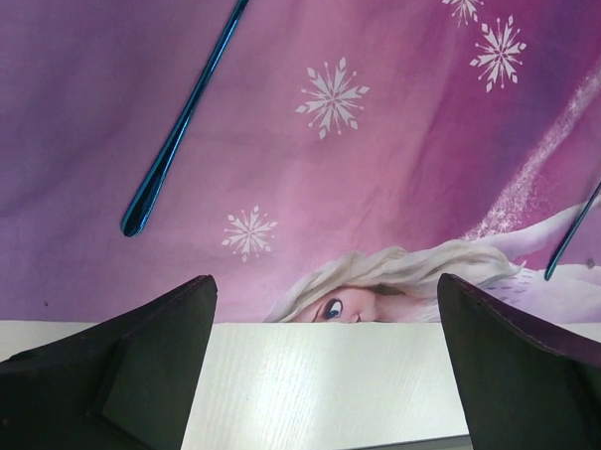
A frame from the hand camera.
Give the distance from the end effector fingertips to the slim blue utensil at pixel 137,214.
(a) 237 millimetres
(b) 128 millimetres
b
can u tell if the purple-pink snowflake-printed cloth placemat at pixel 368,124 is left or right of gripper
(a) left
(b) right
b
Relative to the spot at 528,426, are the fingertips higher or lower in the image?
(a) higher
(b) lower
a
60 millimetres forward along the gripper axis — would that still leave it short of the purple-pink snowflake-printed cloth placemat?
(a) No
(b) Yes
b
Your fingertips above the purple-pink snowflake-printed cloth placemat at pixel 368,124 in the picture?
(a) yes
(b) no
b
